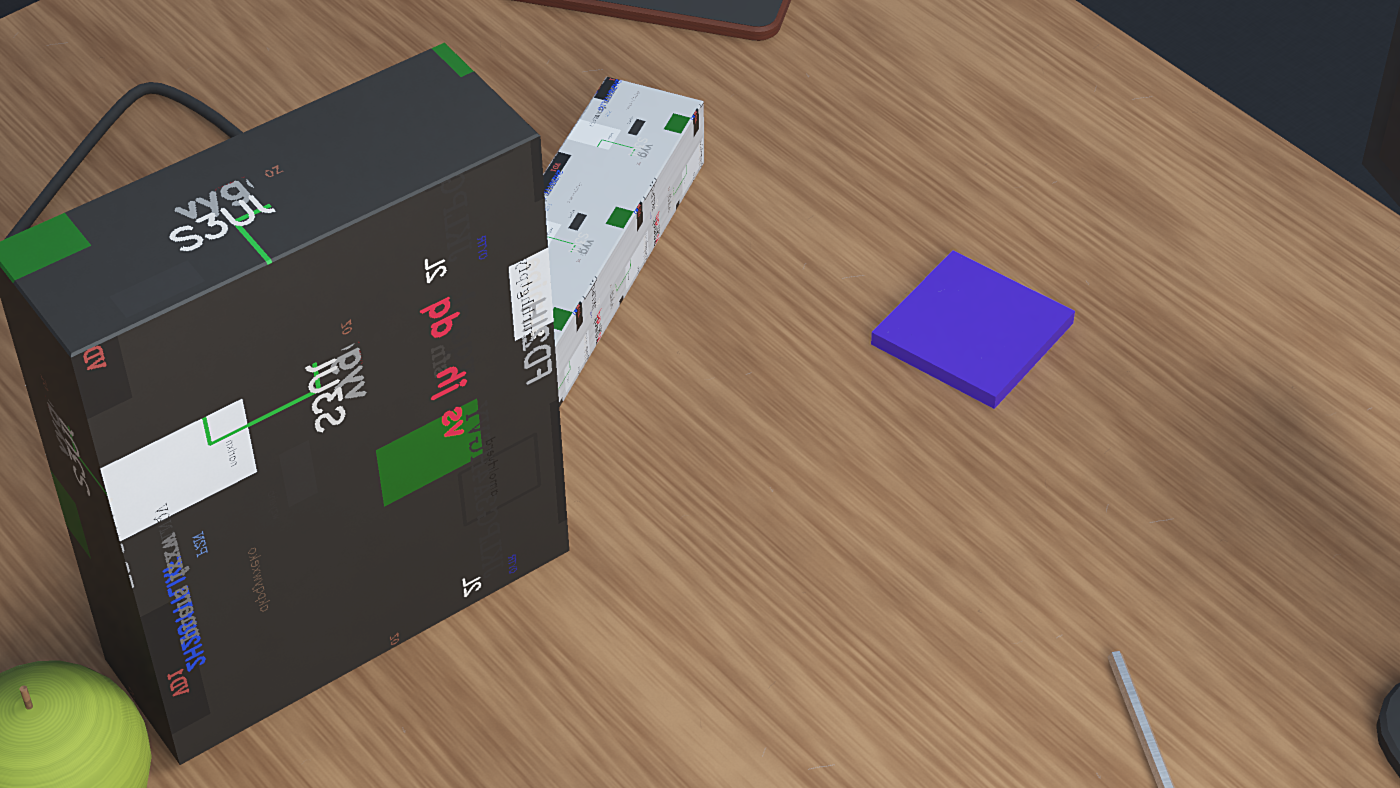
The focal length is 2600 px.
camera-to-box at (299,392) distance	84.9 cm.
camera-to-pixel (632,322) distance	108.3 cm.
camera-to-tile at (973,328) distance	106.9 cm.
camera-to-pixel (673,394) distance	105.5 cm.
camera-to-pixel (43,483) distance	102.5 cm.
